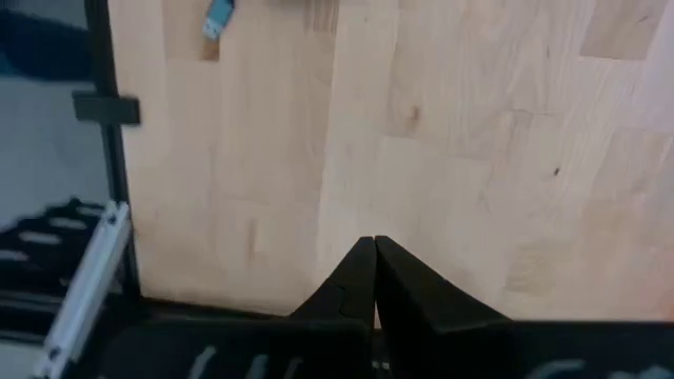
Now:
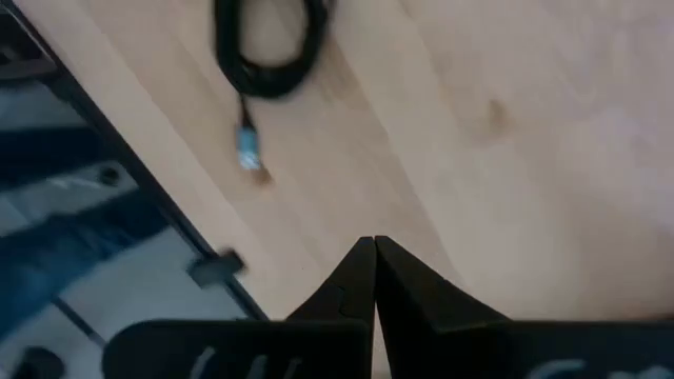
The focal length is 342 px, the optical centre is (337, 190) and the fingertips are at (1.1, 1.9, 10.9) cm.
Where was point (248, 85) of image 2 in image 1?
out of view
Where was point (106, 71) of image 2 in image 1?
out of view
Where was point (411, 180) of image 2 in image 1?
[328, 132]
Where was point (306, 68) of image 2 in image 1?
out of view
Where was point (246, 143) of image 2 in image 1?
[219, 14]
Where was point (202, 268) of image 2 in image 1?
[92, 102]
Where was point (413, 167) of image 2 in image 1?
[336, 122]
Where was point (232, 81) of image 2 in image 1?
out of view
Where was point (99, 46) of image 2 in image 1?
out of view
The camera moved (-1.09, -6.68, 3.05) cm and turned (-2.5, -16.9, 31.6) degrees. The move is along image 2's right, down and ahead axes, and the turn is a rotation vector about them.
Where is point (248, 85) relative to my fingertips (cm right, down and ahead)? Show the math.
Same point in image 1: out of view, so can't triangulate
Depth by eye ≈ 21.9 cm
Right of the camera = (x - centre x) · depth / focal length = (248 - 337) · 21.9 / 342 = -5.7 cm
Down from the camera = (y - centre y) · depth / focal length = (85 - 190) · 21.9 / 342 = -6.7 cm
From the fingertips = (right, down, depth) - fingertips = (-5.7, -6.7, 21.9) - (1.1, 1.9, 10.9) = (-6.8, -8.6, 11.0) cm
Between the fingers? no
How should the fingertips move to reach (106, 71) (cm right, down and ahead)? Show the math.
Same point in image 1: out of view, so can't triangulate
Depth by eye ≈ 25.0 cm
Right of the camera ≈ -17.2 cm
Down from the camera ≈ -8.9 cm
From the fingertips = (right, down, depth) - fingertips = (-17.2, -8.9, 25.0) - (1.1, 1.9, 10.9) = (-18.3, -10.8, 14.1) cm
Between the fingers? no
